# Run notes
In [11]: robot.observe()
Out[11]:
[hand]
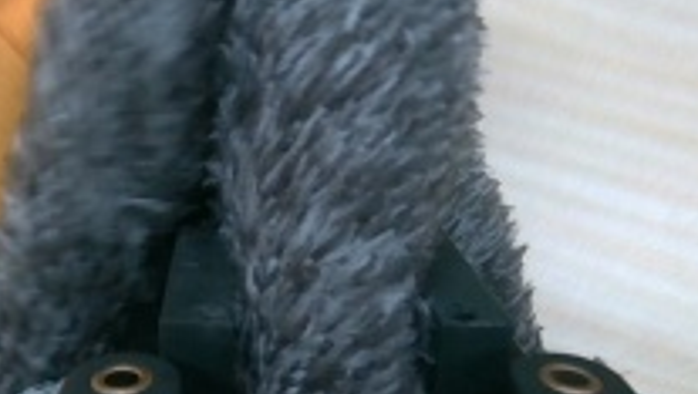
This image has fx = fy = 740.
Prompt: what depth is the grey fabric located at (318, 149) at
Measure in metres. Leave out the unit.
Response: 0.077

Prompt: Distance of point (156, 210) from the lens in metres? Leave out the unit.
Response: 0.085

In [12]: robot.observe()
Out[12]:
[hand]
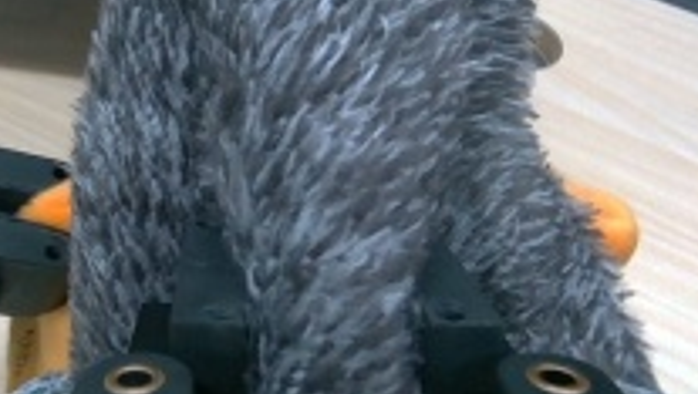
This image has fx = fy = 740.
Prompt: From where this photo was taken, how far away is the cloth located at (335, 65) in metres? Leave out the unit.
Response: 0.080

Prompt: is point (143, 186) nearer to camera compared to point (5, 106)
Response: yep

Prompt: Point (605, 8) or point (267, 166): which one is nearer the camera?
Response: point (267, 166)

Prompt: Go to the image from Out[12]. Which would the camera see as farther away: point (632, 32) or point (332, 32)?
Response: point (632, 32)

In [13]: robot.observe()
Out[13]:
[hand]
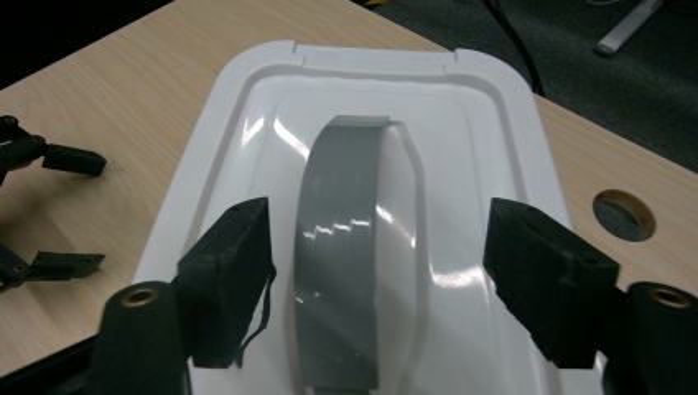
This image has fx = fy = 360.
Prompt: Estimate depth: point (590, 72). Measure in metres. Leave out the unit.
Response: 1.312

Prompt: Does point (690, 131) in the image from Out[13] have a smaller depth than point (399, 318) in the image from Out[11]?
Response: nope

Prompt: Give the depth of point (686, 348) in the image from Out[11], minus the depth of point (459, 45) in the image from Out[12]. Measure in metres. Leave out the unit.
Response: 0.082

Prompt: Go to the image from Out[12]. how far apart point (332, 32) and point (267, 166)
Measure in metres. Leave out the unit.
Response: 0.016

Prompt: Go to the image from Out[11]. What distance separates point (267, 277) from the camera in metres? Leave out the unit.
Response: 0.076

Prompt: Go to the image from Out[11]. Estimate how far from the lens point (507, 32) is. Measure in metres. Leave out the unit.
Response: 0.197

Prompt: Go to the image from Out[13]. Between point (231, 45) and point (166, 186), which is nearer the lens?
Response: point (166, 186)

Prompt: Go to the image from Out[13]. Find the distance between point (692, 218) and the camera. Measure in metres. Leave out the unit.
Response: 0.300

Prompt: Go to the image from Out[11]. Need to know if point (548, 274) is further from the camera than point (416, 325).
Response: yep

